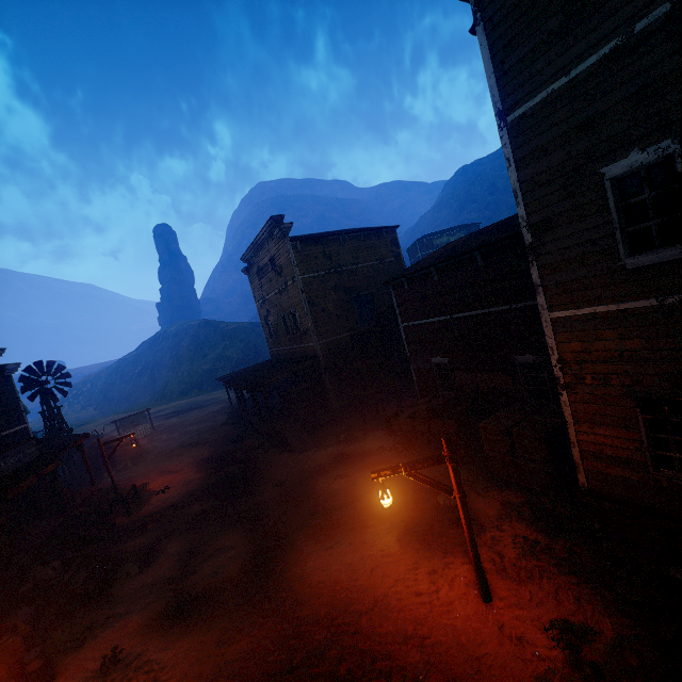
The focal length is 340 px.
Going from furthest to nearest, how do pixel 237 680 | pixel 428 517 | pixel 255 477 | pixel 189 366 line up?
pixel 189 366
pixel 255 477
pixel 428 517
pixel 237 680

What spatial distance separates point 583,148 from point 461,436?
9.66m

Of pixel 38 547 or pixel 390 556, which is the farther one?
pixel 38 547

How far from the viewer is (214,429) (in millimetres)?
27594

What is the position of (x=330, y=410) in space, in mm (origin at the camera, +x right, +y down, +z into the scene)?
(-605, 4171, 20375)

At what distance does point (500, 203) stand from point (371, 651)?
283 ft

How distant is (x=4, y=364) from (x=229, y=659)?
56.4ft

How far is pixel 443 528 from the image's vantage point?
358 inches

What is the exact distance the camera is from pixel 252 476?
16000 millimetres

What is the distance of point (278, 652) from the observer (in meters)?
6.81

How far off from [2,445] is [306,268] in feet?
54.0

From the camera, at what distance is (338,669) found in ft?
20.3

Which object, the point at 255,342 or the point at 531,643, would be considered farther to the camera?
the point at 255,342

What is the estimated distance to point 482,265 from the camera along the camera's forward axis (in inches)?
453

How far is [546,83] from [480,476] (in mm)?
10139

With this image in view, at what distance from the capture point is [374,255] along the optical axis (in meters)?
22.6

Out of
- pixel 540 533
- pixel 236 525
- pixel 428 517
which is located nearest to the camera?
pixel 540 533

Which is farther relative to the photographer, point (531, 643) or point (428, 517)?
point (428, 517)

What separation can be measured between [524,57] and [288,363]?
1847 centimetres

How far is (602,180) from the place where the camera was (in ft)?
18.8

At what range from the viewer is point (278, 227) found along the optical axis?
19594mm

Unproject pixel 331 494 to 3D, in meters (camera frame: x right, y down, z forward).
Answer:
(-0.33, 5.59, 12.38)

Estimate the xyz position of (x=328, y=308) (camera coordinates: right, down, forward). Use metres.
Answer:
(-0.75, -1.98, 20.77)
